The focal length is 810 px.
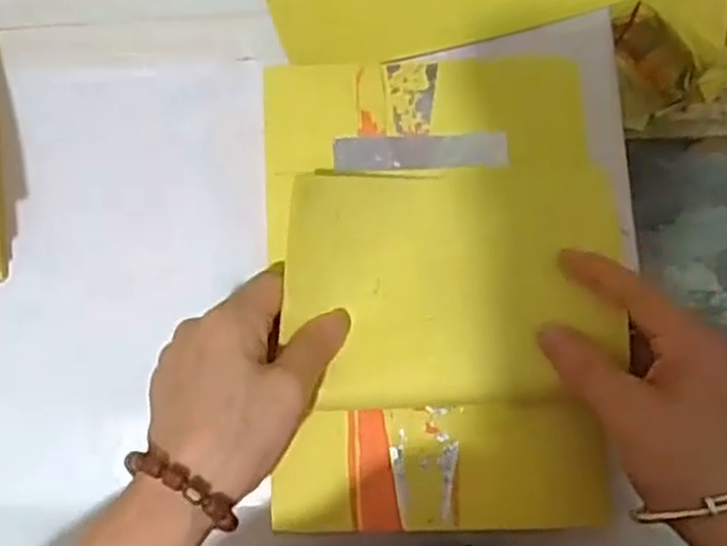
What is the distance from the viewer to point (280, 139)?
1.312 ft

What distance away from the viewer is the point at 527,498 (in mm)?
387

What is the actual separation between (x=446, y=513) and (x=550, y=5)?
0.280 m

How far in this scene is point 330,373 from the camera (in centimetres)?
37.0

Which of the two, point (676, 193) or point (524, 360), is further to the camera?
point (676, 193)

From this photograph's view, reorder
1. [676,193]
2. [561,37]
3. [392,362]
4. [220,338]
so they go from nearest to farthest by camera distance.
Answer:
[220,338]
[392,362]
[561,37]
[676,193]

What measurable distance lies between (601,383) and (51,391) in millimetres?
604

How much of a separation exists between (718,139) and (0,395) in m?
1.140

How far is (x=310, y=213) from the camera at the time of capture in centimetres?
36.0

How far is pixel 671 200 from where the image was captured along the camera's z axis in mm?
1365

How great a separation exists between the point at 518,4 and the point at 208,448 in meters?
0.302

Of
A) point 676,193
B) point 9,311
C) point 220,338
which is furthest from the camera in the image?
point 676,193

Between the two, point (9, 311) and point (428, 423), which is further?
point (9, 311)

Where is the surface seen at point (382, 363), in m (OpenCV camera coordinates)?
(0.009, 0.041, 0.372)

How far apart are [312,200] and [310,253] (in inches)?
0.93

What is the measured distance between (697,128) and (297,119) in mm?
1048

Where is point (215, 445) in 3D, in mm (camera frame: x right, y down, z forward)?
(-57, 66, 309)

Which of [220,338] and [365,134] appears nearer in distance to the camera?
[220,338]

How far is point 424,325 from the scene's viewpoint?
1.228 feet

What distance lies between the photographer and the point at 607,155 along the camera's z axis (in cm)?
45.8

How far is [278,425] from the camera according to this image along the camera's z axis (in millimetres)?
317

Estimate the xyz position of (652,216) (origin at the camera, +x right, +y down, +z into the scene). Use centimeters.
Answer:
(48.1, -9.5, 136.7)

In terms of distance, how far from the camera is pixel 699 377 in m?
0.331
